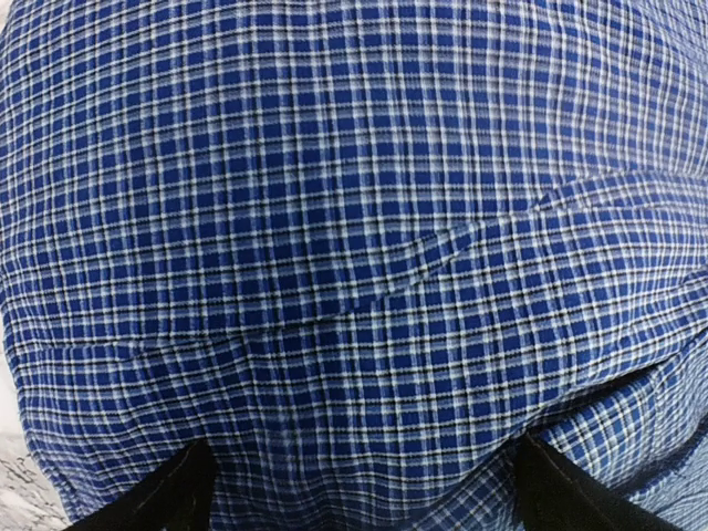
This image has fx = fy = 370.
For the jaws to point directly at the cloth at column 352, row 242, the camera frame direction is up.
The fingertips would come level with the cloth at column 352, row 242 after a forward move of one inch.
